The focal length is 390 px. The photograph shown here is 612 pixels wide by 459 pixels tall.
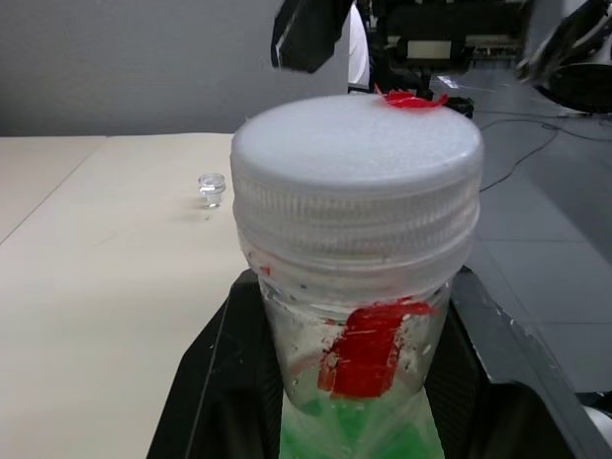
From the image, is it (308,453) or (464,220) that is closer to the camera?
(464,220)

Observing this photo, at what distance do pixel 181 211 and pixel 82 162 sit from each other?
0.717 ft

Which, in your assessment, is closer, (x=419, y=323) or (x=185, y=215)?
(x=419, y=323)

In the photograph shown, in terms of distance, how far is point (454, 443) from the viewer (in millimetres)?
64

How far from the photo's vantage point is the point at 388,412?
70 mm

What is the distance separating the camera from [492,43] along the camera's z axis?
15.8 cm

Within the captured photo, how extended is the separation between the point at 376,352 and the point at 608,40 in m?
0.29

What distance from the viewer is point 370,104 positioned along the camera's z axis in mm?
68

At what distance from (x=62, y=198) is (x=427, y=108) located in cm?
49.2

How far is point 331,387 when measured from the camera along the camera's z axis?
66 millimetres

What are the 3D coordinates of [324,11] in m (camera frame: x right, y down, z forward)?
(0.007, -0.081, 0.143)

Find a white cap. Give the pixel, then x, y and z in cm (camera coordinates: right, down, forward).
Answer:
[356,166], at (0.7, -0.9, 5.3)

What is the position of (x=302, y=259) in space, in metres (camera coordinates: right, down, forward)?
(-0.001, 0.004, 0.055)

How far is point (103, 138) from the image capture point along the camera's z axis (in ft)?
2.01

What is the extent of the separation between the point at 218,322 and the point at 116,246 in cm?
35.2

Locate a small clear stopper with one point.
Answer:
(213,187)

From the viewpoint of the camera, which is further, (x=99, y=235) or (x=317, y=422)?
(x=99, y=235)

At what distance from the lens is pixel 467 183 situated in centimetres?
5.5

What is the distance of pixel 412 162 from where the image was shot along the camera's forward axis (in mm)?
53
